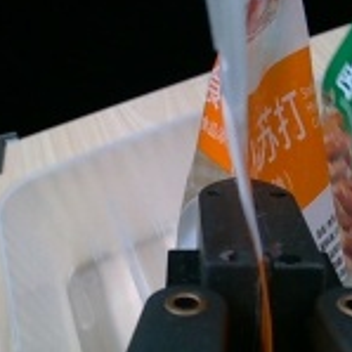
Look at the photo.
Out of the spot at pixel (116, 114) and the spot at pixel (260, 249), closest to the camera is the spot at pixel (260, 249).
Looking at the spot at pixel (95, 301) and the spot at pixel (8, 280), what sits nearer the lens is the spot at pixel (8, 280).
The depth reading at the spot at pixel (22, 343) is 26 centimetres.
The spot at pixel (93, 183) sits 35 centimetres from the camera.
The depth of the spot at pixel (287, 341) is 7 centimetres.
